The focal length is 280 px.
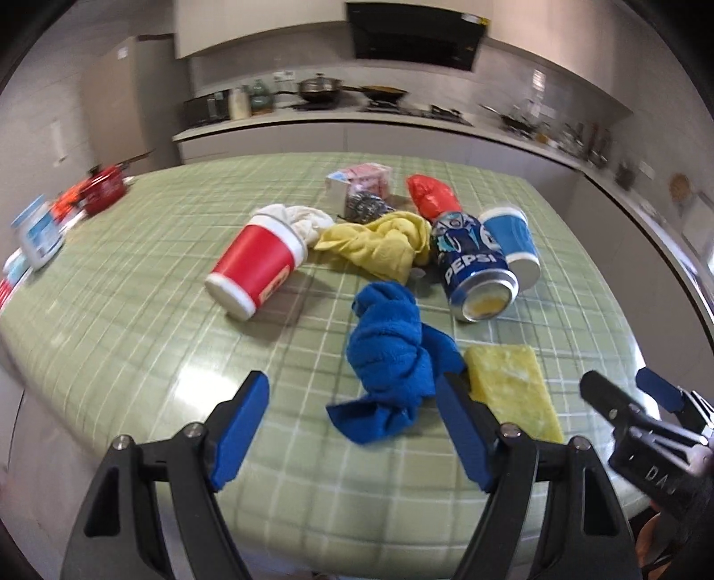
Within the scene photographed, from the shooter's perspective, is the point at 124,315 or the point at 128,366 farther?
the point at 124,315

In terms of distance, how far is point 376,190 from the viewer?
36.0 cm

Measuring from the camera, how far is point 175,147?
1592mm

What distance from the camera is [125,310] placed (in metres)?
0.235

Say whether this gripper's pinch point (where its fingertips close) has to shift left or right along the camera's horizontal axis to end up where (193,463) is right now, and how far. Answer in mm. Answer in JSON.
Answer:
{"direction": "left", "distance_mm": 42}

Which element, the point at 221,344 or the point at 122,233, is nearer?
the point at 221,344

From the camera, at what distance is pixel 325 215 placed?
28.8cm

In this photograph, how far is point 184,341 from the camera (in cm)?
21.1

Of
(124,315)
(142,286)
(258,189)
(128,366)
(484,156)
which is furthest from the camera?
(484,156)

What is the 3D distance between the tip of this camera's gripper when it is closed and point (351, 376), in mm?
66

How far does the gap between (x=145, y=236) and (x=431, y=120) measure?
5.084 feet

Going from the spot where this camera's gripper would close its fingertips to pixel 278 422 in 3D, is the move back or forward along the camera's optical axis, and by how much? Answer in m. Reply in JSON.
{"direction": "forward", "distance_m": 0.038}

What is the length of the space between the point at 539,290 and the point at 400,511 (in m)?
0.266

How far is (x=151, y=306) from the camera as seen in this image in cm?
24.0

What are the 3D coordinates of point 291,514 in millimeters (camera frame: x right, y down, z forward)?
(-34, 126, 126)

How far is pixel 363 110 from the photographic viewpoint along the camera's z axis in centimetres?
135.4

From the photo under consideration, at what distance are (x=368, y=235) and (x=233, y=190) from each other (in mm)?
318

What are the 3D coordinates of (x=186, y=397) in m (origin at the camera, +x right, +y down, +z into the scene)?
(-0.124, 0.071, 0.176)

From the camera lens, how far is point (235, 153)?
157.4 centimetres

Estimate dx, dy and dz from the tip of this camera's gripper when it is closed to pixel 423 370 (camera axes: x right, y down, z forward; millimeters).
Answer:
(49, 7, 36)

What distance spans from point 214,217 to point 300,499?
14.77 inches

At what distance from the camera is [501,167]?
4.391ft

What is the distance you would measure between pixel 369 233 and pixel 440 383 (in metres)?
0.176

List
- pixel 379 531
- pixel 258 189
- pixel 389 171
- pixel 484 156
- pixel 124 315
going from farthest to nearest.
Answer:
pixel 484 156 > pixel 258 189 > pixel 389 171 > pixel 124 315 > pixel 379 531

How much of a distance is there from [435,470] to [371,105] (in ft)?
6.218

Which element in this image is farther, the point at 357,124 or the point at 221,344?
the point at 357,124

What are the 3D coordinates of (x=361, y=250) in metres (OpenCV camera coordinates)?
(0.013, -0.049, 0.248)
